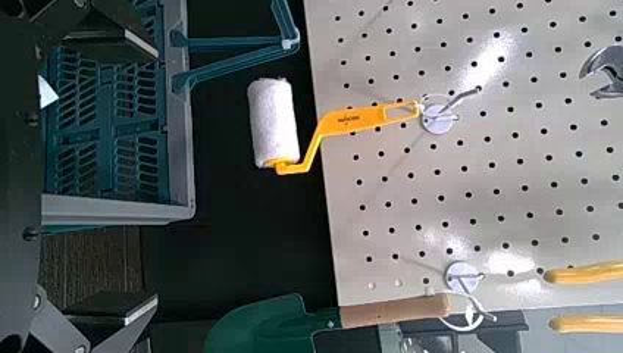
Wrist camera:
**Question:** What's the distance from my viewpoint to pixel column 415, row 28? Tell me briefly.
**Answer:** Along the camera's viewing axis, pixel column 415, row 28 is 37.0 cm out.

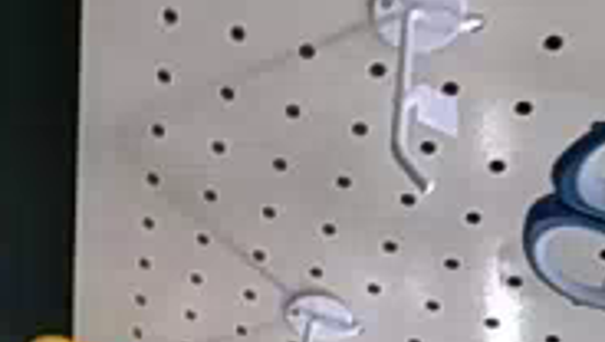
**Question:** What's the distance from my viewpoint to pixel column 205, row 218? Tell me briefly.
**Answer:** Along the camera's viewing axis, pixel column 205, row 218 is 34.6 cm out.

